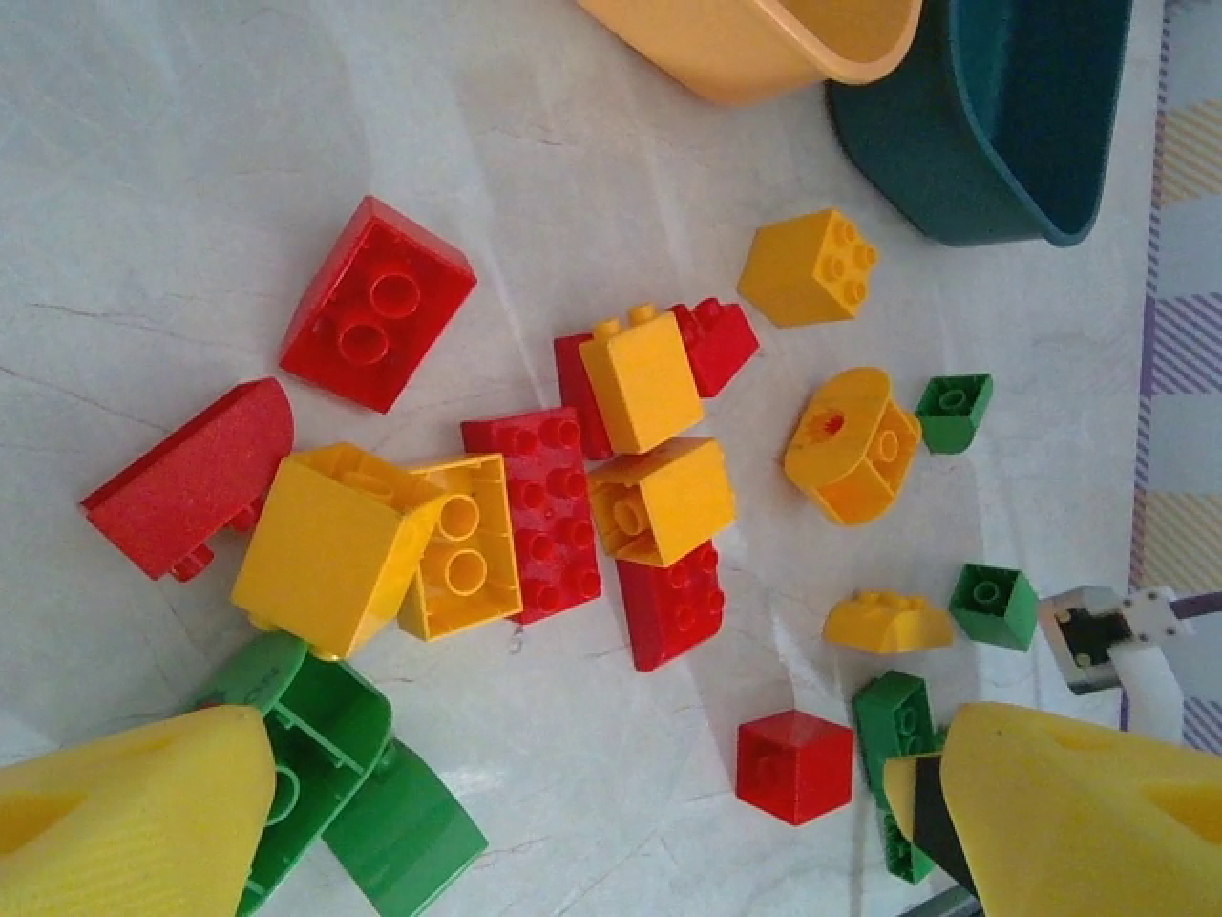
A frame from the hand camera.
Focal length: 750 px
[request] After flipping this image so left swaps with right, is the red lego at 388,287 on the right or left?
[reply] right
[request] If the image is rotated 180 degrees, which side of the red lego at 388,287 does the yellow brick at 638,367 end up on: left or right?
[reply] left
